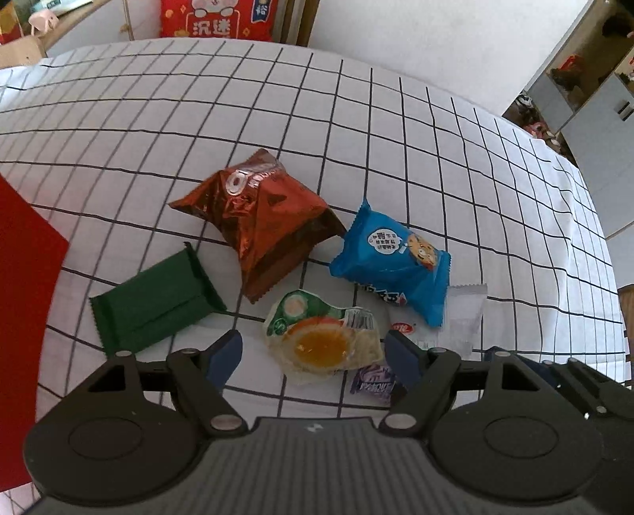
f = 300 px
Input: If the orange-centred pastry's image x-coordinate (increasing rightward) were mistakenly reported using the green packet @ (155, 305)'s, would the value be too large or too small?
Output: Too small.
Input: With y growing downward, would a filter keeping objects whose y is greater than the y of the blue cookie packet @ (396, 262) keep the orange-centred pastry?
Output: Yes.
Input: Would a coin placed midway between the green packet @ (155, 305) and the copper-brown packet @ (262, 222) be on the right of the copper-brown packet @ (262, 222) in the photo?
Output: No.
